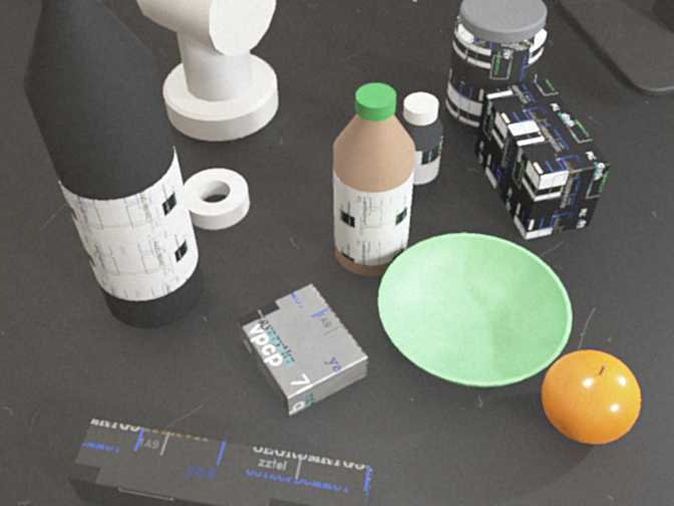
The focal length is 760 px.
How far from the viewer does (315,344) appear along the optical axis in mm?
604

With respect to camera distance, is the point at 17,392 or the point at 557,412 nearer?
the point at 557,412

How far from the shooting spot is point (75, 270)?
27.28 inches

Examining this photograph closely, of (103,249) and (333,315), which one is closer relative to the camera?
(103,249)

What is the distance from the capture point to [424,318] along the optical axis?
0.649 meters

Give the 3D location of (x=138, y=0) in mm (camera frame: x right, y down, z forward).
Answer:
(-194, -247, 739)

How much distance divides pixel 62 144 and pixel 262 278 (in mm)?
239

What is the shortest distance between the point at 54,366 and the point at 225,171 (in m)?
0.249

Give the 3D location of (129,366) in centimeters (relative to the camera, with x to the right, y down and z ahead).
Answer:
(-17.1, 9.4, 62.4)

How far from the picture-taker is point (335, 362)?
59.3cm

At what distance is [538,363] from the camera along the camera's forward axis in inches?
23.48

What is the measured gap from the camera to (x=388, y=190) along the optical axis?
0.608 meters

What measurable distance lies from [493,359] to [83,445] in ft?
1.058

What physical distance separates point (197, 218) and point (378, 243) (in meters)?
0.182

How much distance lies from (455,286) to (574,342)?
0.350 ft

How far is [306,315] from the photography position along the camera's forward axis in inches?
24.52

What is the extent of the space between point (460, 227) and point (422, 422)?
210mm

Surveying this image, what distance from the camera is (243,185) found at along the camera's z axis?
0.737m

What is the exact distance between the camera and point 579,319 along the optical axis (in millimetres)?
653

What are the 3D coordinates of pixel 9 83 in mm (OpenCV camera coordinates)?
(-386, -200, 883)
